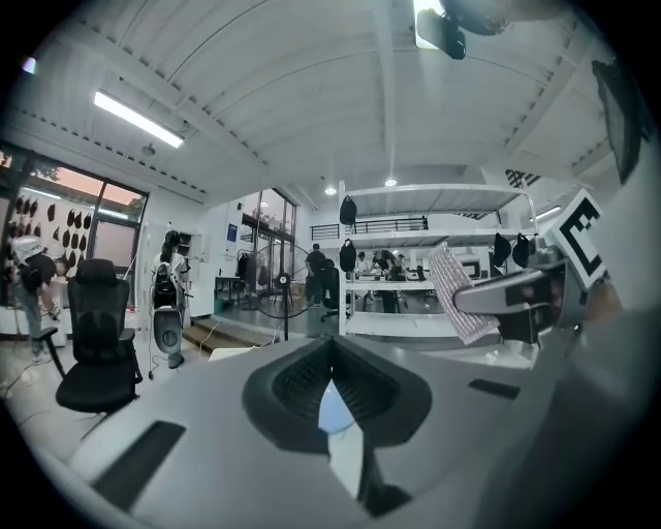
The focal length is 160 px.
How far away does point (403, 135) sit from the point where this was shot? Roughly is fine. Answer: 153 centimetres
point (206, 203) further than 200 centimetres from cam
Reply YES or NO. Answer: YES
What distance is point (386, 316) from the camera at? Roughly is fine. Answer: 153 centimetres
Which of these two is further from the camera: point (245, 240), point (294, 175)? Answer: Point (245, 240)
